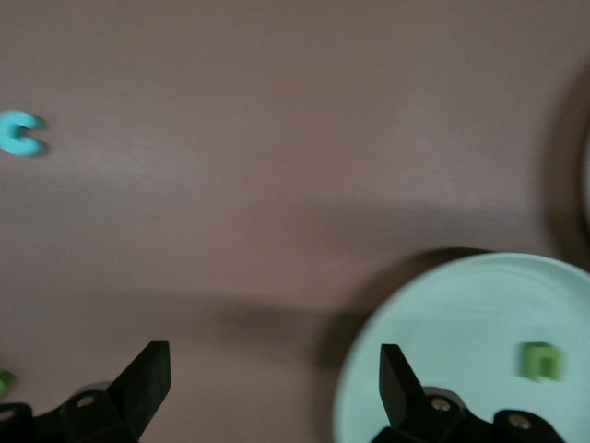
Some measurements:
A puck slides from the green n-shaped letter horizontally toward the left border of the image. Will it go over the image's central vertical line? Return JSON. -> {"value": "yes"}
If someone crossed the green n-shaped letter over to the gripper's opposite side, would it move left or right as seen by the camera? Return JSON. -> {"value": "left"}
